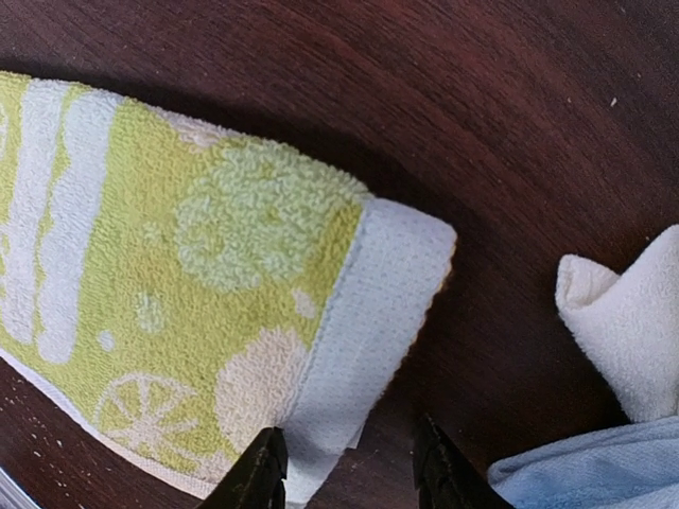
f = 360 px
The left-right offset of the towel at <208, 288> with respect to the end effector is 3.5 cm to the left.
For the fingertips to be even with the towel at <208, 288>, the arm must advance 1.0 cm.
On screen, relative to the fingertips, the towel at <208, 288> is higher.
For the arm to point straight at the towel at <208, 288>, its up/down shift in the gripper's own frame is 4.5 cm up.
